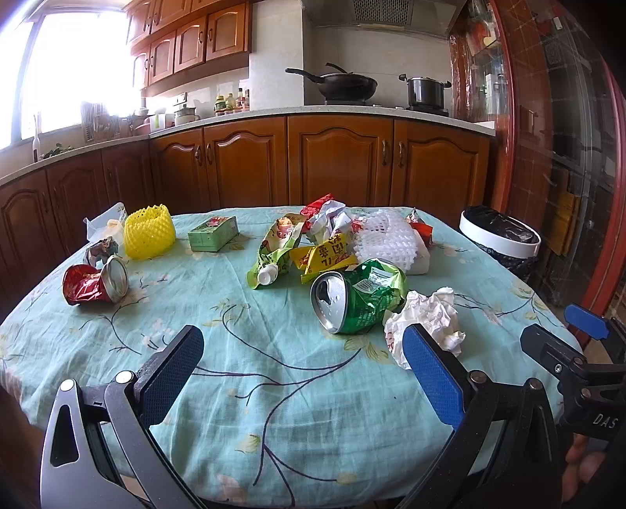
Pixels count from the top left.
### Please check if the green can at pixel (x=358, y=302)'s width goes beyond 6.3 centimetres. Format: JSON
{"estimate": true}

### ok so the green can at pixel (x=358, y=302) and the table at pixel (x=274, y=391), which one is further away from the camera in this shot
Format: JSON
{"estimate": "green can"}

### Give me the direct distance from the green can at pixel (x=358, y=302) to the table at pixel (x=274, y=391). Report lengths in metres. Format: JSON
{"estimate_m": 0.092}

